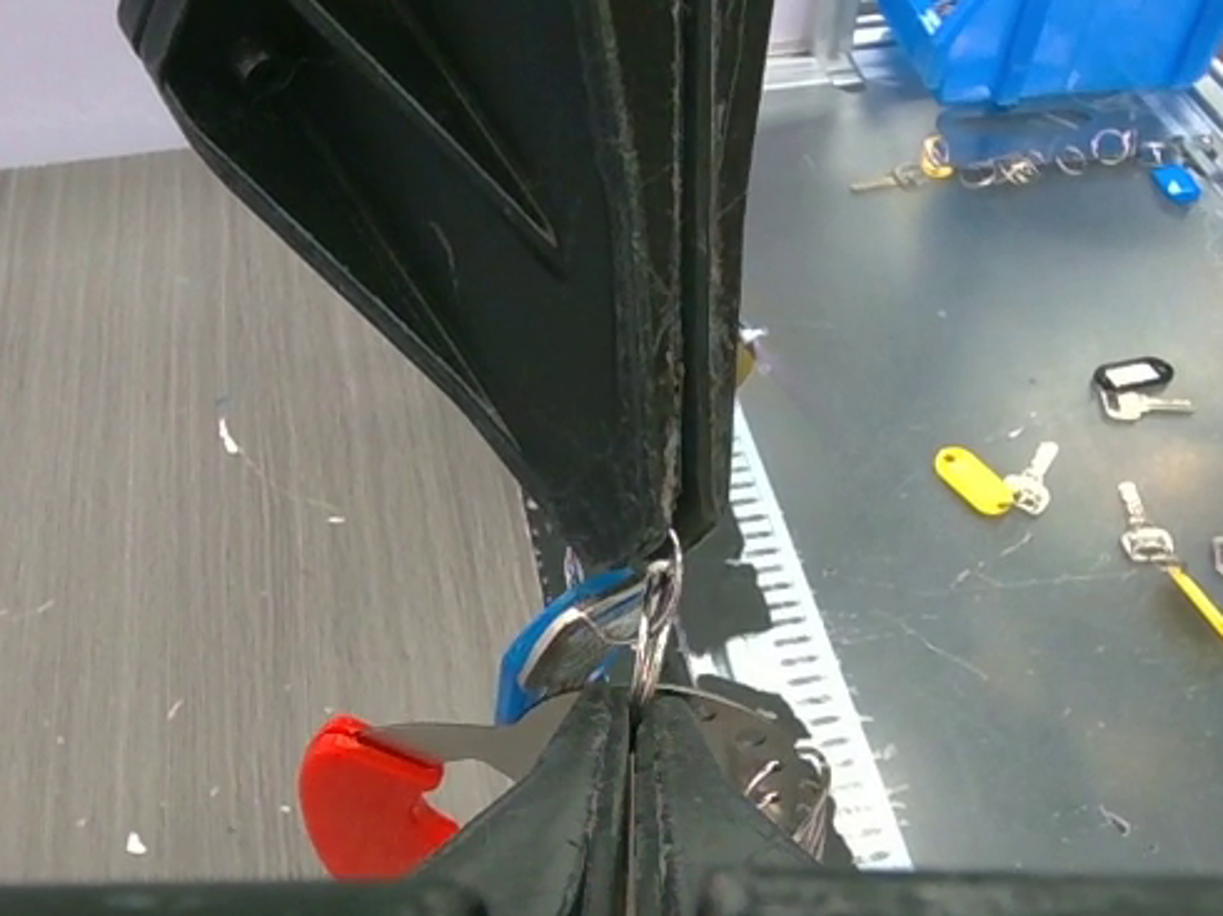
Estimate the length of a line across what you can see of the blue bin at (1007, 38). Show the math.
True size ≈ 23.1 cm
Edge pixels: (897, 39), (1221, 39)
Size in pixels = 1221 − 897 = 324 px
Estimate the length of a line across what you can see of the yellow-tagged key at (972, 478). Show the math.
True size ≈ 4.9 cm
Edge pixels: (939, 450), (1007, 509)
Size in pixels = √((1007 − 939)² + (509 − 450)²) = 90 px
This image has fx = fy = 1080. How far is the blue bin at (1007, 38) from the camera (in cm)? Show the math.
Distance from the camera = focal length × true size ÷ size in pixels = 1080 × 23.1 ÷ 324 = 77.0 cm
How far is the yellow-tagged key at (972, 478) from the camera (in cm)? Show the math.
Distance from the camera = focal length × true size ÷ size in pixels = 1080 × 4.9 ÷ 90 = 58.8 cm
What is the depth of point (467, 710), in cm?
49.4
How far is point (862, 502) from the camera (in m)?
0.565
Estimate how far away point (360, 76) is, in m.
0.123
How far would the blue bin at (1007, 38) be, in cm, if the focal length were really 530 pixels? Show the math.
Distance from the camera = focal length × true size ÷ size in pixels = 530 × 23.1 ÷ 324 = 37.8 cm
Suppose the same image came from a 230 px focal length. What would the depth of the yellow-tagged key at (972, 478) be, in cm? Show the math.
Distance from the camera = focal length × true size ÷ size in pixels = 230 × 4.9 ÷ 90 = 12.5 cm
